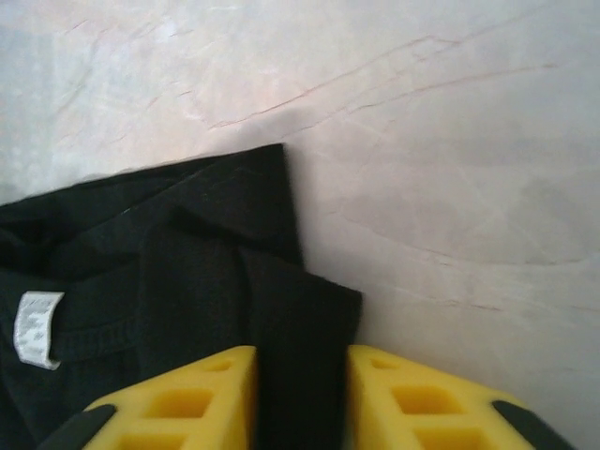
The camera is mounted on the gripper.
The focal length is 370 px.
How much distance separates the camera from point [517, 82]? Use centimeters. 7.3 cm
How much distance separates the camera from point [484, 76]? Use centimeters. 7.6 cm
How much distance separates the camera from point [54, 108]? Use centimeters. 19.4 cm
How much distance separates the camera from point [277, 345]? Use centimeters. 9.5 cm
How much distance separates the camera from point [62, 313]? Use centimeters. 14.4 cm
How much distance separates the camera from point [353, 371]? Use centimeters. 8.0 cm
